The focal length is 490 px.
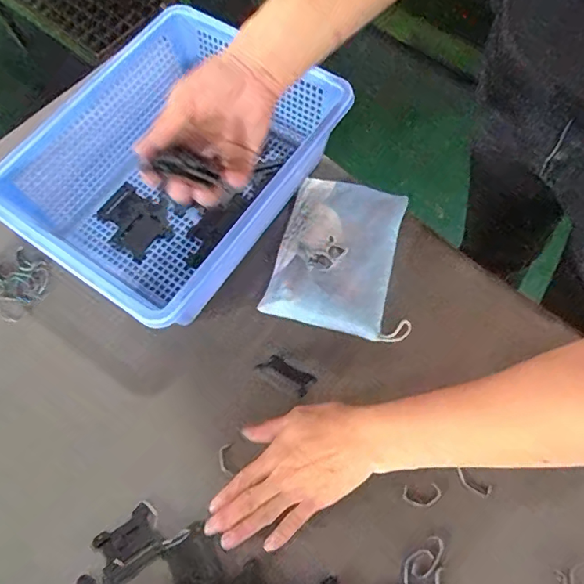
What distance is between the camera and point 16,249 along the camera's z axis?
0.54 meters

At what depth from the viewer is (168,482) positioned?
0.44 metres

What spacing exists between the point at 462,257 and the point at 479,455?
0.836 feet

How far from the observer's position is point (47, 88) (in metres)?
1.81

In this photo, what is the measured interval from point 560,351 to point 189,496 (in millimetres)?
326

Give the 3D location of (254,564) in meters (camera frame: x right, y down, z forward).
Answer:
(-0.032, 0.227, 0.405)

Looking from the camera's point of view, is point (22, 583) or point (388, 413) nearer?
point (388, 413)

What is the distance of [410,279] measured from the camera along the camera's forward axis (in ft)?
1.65

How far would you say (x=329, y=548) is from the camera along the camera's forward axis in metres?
0.41

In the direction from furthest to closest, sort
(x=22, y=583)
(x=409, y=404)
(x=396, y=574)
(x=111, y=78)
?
1. (x=111, y=78)
2. (x=22, y=583)
3. (x=396, y=574)
4. (x=409, y=404)

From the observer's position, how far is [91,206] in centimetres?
55.7

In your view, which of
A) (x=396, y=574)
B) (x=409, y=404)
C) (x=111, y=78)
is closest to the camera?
(x=409, y=404)

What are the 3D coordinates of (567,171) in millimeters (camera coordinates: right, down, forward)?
(253, -111, 447)

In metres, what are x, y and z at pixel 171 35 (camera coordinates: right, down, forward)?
(-0.135, -0.286, 0.542)

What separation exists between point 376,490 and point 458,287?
216 mm

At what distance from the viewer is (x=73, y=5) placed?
5.870 feet

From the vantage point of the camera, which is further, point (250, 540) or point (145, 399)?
point (145, 399)

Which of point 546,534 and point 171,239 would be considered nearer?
point 546,534

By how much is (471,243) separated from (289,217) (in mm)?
373

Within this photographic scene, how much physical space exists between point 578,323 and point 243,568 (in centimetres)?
43.2

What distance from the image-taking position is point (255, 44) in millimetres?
359

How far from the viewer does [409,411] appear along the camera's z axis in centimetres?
34.4

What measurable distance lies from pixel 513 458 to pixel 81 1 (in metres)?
2.11
